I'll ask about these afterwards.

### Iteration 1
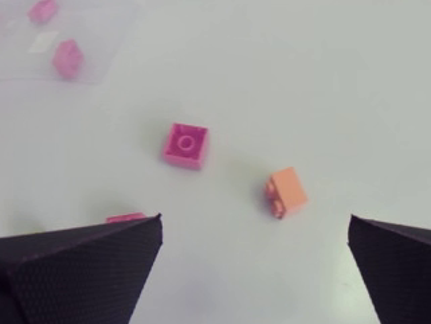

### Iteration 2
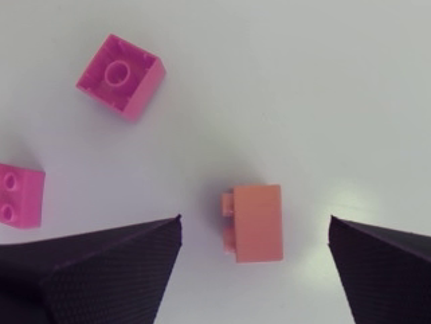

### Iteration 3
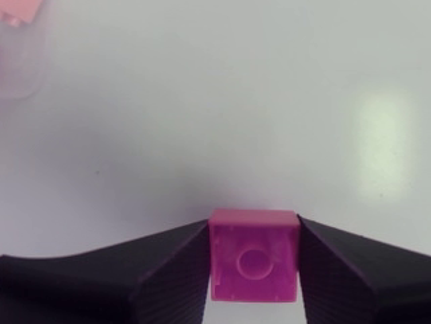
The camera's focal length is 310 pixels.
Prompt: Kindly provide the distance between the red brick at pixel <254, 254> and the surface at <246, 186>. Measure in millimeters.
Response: 40 mm

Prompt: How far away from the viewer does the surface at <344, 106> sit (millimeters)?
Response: 126 mm

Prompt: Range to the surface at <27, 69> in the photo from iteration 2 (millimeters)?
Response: 160 mm

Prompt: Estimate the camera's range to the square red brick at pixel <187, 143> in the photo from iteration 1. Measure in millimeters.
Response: 261 mm

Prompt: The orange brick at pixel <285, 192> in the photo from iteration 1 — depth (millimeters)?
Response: 222 mm

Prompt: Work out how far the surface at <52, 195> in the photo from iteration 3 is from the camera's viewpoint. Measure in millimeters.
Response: 143 mm

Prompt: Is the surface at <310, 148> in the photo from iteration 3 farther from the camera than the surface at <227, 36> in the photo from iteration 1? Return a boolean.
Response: False

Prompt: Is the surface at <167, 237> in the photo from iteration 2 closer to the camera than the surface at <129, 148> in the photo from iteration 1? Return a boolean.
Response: True

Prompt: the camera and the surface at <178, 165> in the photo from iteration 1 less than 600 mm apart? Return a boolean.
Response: True

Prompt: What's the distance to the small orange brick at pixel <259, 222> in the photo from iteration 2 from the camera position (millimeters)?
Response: 118 mm

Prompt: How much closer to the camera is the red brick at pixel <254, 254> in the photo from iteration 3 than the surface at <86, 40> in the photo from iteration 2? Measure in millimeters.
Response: 62 mm

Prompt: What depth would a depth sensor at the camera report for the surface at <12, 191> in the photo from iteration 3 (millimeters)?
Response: 146 mm

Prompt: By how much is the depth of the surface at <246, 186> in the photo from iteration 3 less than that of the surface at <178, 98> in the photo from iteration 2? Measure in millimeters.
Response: 23 mm

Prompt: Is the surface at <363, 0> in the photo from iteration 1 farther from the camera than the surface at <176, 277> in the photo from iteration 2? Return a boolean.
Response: True

